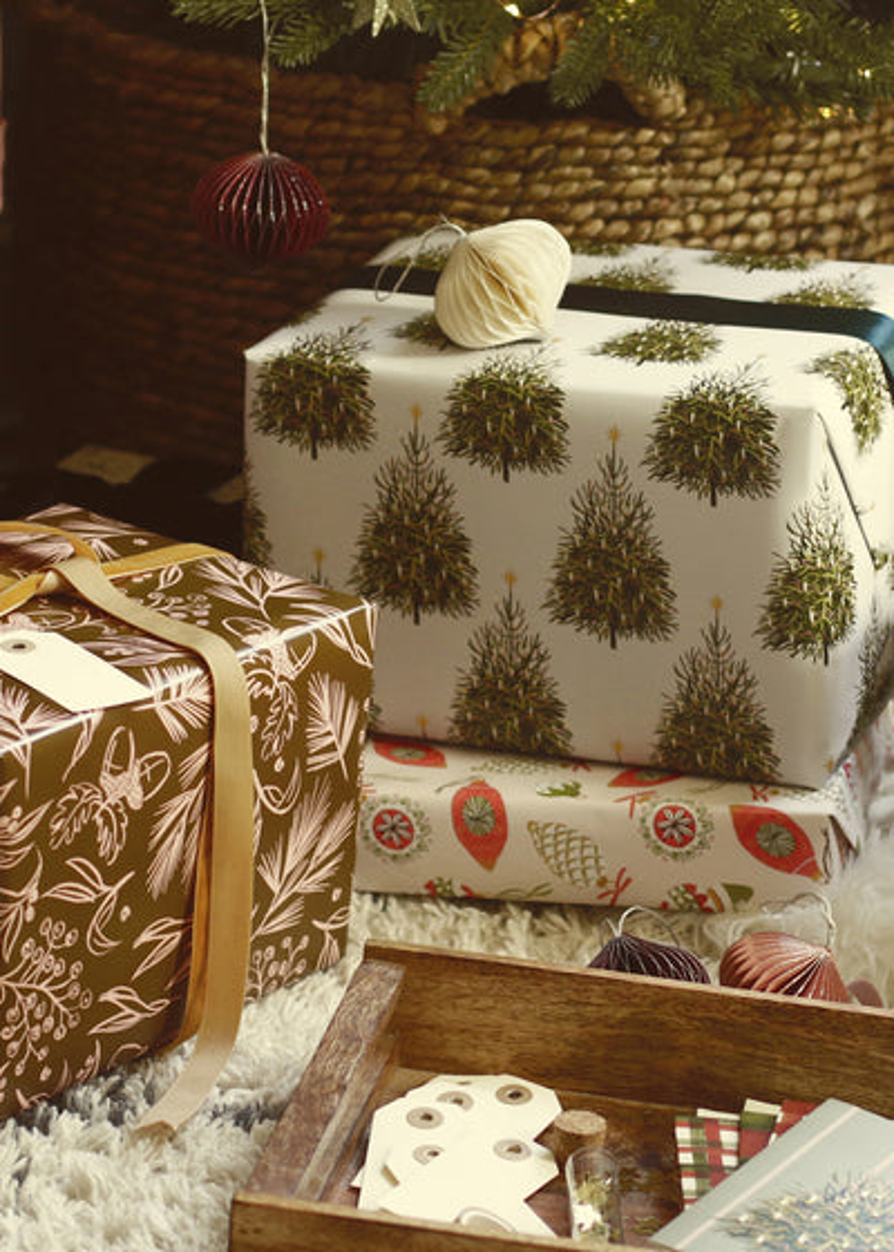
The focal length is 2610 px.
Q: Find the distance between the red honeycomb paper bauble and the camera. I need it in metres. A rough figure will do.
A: 1.5 m.
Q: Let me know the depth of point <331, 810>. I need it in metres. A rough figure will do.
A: 1.4 m.
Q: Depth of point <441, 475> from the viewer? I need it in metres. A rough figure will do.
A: 1.4 m.
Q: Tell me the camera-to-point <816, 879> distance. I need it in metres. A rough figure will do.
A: 1.4 m.
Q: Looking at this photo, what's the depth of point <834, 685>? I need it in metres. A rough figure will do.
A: 1.4 m.
